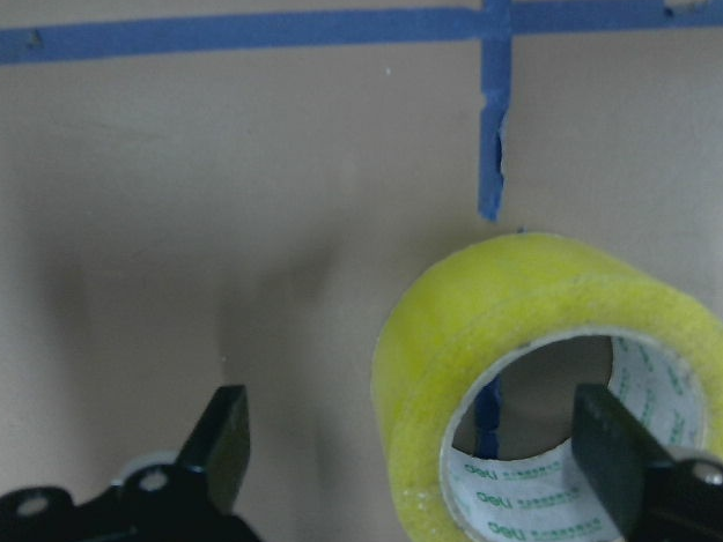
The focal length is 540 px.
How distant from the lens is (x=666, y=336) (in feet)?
0.485

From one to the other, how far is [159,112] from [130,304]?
6.5 centimetres

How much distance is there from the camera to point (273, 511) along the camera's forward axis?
217 mm

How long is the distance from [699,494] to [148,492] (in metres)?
0.096

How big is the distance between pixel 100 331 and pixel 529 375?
0.516 ft

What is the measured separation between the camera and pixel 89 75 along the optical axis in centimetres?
16.4

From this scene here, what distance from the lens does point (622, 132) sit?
7.12 inches

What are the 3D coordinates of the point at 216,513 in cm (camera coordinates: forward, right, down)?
(8.5, -2.3, 3.8)

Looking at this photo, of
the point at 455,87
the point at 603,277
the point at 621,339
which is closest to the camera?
the point at 603,277

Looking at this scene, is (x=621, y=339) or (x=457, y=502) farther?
(x=621, y=339)

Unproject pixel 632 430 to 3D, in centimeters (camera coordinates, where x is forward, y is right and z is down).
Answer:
(11.6, 5.9, 3.5)

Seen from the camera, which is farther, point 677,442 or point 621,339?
point 621,339

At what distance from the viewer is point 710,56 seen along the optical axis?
17.5 centimetres

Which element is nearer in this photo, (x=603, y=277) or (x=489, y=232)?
(x=603, y=277)

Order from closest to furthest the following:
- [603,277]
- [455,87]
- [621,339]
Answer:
[603,277] < [455,87] < [621,339]

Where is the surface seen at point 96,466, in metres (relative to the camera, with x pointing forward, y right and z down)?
(0.205, -0.100, 0.074)

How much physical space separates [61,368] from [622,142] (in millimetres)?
210

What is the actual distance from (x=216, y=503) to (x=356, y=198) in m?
0.103

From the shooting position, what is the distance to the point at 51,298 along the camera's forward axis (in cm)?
18.4

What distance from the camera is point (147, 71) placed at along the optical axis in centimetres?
16.5

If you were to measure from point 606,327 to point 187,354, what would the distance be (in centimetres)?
13.8

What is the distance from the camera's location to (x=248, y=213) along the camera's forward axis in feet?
0.591

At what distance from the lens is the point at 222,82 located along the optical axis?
16.7 centimetres
